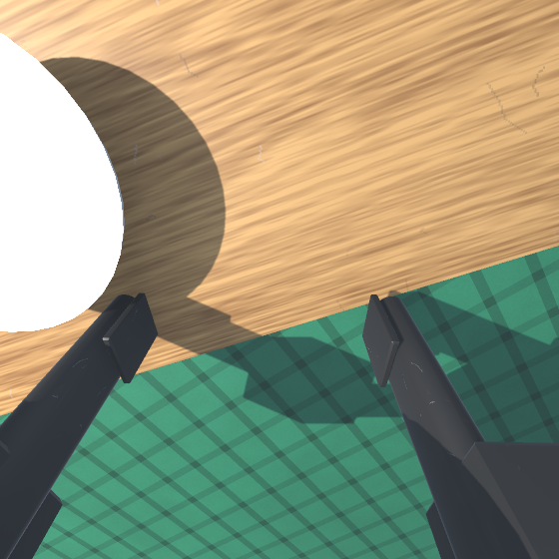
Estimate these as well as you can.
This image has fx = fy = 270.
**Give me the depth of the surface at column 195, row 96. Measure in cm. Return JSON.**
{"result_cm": 8.1}

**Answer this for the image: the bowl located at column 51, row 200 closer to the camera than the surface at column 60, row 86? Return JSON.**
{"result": false}

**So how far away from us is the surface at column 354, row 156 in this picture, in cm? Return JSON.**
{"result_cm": 8.7}

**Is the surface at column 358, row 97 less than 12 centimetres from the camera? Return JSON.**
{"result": true}

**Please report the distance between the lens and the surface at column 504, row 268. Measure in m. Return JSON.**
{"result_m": 0.102}

